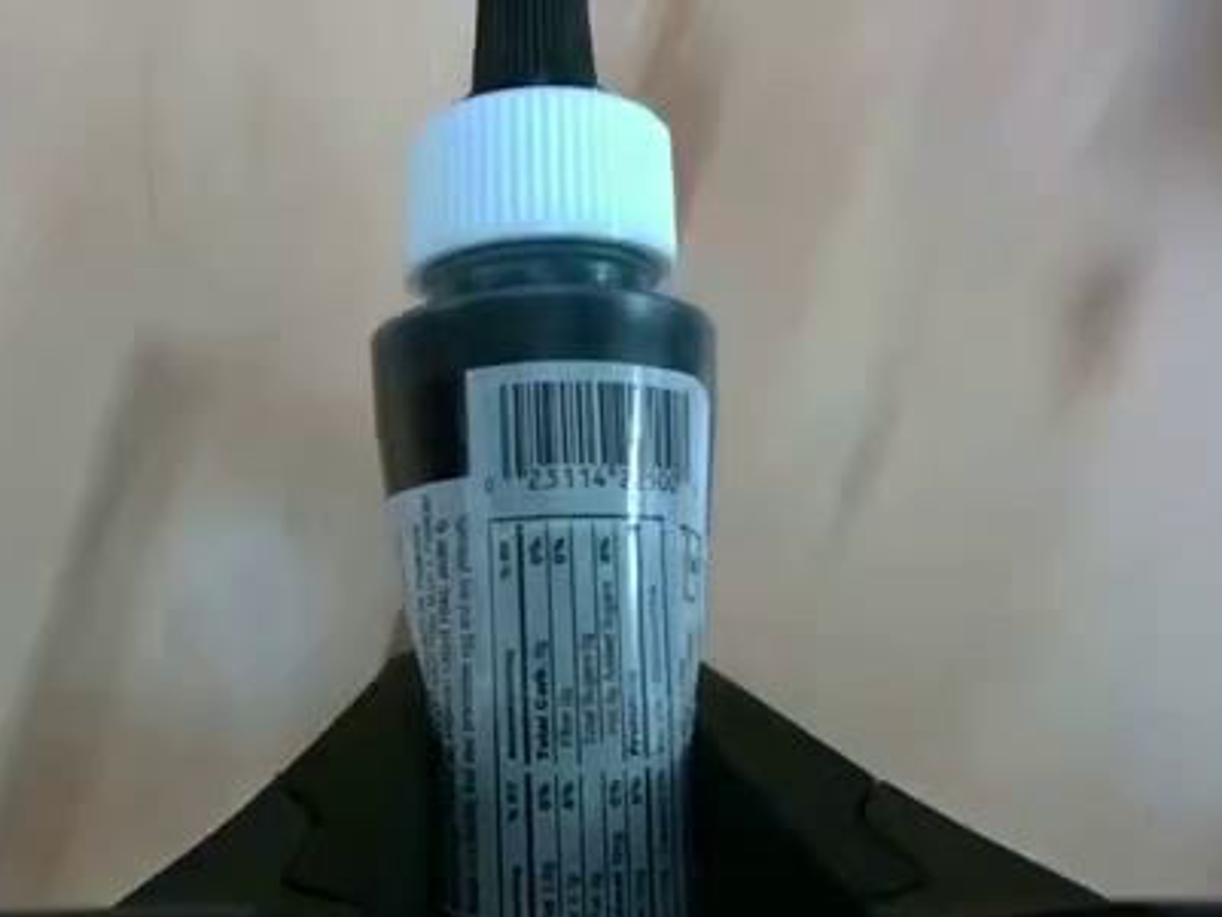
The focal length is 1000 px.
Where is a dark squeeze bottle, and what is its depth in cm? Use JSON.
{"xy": [547, 364], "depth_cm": 8.0}
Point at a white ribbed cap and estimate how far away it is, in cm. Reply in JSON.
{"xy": [540, 162], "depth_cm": 8.2}
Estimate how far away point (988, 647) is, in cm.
13.7
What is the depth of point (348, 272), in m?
0.135
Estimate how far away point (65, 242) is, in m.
0.133
